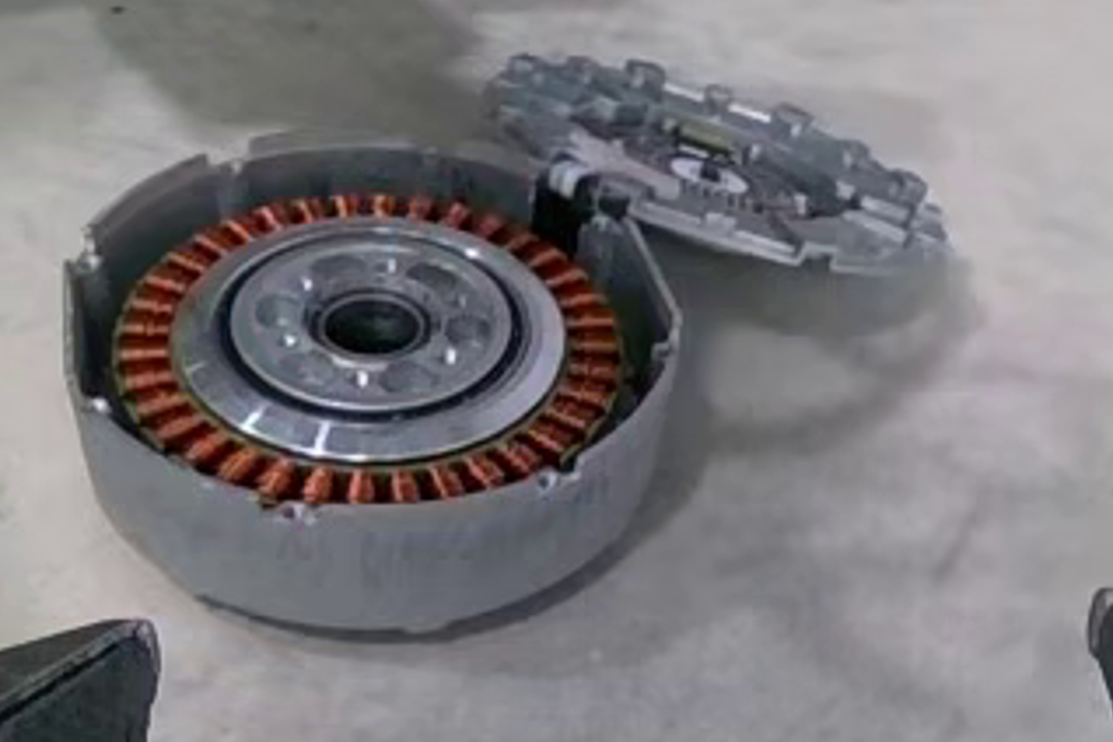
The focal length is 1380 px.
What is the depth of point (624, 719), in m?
0.19
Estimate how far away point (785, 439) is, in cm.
23.4
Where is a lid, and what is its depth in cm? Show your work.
Position in the image: (743, 176)
Endpoints: (489, 96), (944, 236)
Span in pixels = √((944 − 489)² + (236 − 96)²) = 476 px
Physical span ≈ 9.3 cm
Depth = focal length × physical span ÷ span in pixels = 1380 × 9.3 ÷ 476 = 27.0 cm
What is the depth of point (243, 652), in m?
0.20
